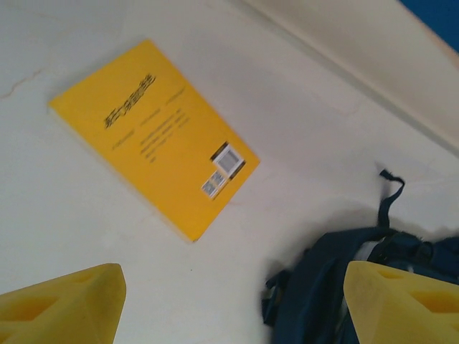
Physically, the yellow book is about 8 in in length.
